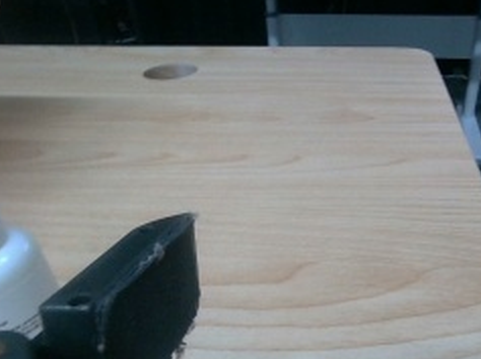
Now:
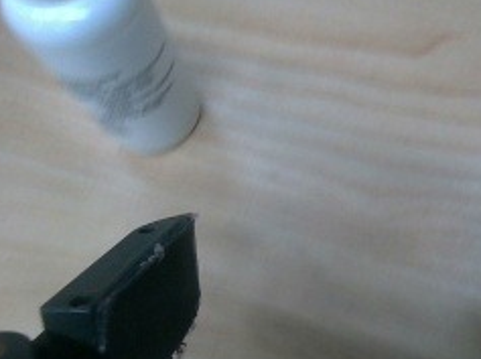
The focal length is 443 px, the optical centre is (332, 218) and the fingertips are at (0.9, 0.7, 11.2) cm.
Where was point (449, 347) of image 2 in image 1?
out of view
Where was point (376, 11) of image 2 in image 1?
[245, 255]
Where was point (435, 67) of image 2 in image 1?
[296, 288]
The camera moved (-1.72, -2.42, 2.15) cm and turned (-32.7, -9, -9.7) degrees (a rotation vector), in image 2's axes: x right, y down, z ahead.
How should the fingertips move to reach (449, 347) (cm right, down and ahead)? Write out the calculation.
Match in image 1: out of view, so can't triangulate
Estimated depth ≈ 11.7 cm
Right of the camera = (x - centre x) · depth / focal length = (449 - 332) · 11.7 / 443 = 3.1 cm
Down from the camera = (y - centre y) · depth / focal length = (347 - 218) · 11.7 / 443 = 3.4 cm
Offset = (right, down, depth) - fingertips = (3.1, 3.4, 11.7) - (0.9, 0.7, 11.2) = (2.2, 2.7, 0.5) cm
Would the fingertips close on that exact spot? no
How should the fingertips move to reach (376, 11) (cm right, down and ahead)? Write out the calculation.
Match in image 1: (245, 255)
Lens distortion: small
Without the rotation = (245, 255) rotated by (32.7, 9, 9.7) degrees = (329, -26)
Parallax in x = 329 - 376 = -47 px
Pixels from centre = 329 - 332 = -3 px
Depth = (focal length · move right - pixels from centre · move ahead) / parallax = (443 · (-1.72) - (-3) · 2.15) / (-47) = (-761.96 - (-6.45)) / (-47) = -755.51 / (-47) = 16.1 cm
Right of the camera = (x - centre x) · depth / focal length = (376 - 332) · 16.1 / 443 = 1.6 cm
Down from the camera = (y - centre y) · depth / focal length = (11 - 218) · 16.1 / 443 = -7.5 cm
Offset = (right, down, depth) - fingertips = (1.6, -7.5, 16.1) - (0.9, 0.7, 11.2) = (0.7, -8.2, 4.9) cm
Would the fingertips close on that exact spot? no
